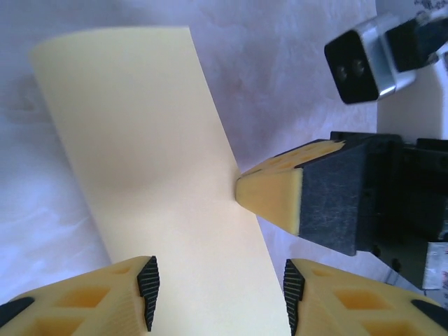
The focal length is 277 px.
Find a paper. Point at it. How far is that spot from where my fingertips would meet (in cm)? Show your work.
Where the fingertips would meet: pixel (221, 271), depth ~ 9.4 cm
Paper: pixel (140, 140), depth ~ 13.6 cm
Ahead = object depth - fingertip depth = 13.6 - 9.4 = 4.2 cm
Right of the fingertips ~ -4.0 cm
Down from the fingertips ~ -4.9 cm
Straight-line distance = sqrt(ahead**2 + right**2 + down**2) = sqrt(4.2**2 + (-4.0)**2 + (-4.9)**2) = 7.6 cm
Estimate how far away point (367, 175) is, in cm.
13.8
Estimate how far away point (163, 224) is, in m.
0.142
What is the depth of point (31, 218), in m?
0.131
